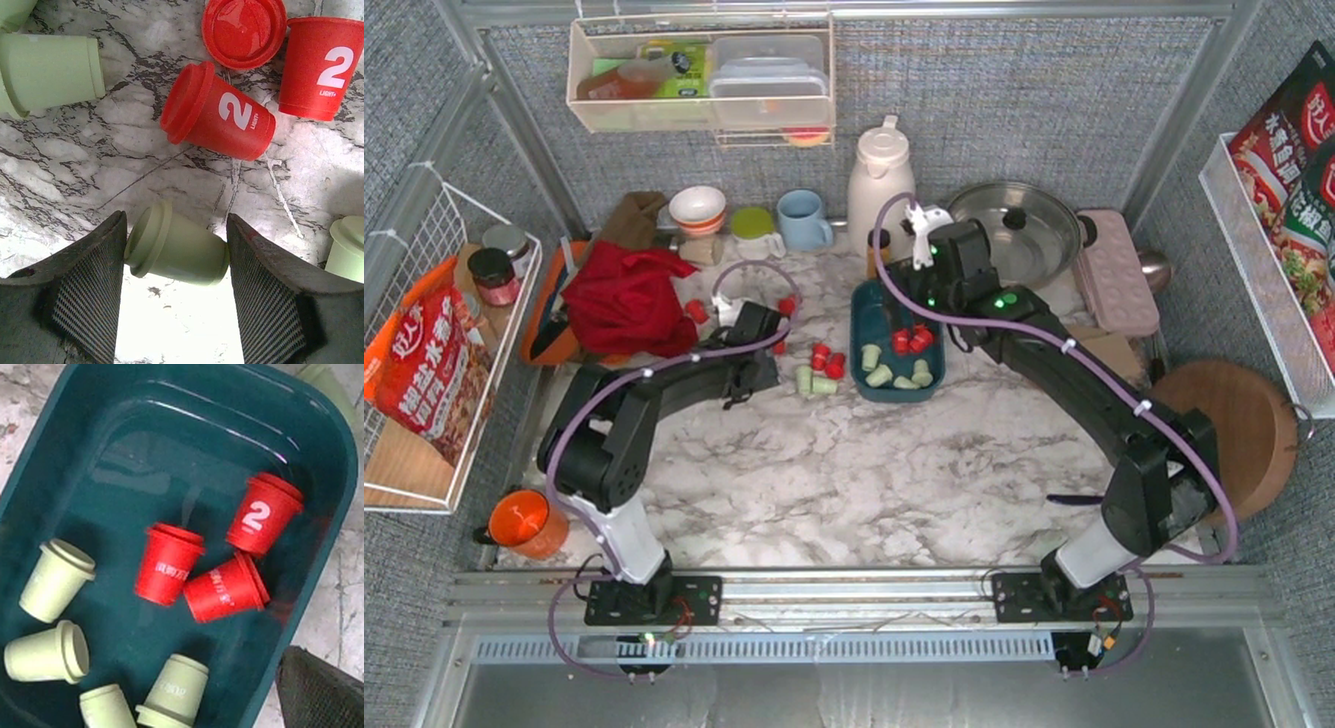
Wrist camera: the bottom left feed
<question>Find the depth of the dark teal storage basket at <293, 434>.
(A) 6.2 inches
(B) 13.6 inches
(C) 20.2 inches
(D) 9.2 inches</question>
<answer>(B) 13.6 inches</answer>
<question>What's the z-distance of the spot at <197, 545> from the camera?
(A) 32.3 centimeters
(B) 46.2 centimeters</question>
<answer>(A) 32.3 centimeters</answer>
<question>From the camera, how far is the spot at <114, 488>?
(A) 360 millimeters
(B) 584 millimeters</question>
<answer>(A) 360 millimeters</answer>
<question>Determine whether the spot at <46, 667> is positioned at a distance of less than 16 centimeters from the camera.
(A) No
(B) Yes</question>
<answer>(A) No</answer>
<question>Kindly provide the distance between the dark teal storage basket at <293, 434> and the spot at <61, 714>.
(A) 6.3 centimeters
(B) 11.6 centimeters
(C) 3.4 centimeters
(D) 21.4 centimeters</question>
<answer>(D) 21.4 centimeters</answer>
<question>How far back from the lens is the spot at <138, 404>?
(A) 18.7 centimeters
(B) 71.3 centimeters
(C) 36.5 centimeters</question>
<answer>(C) 36.5 centimeters</answer>
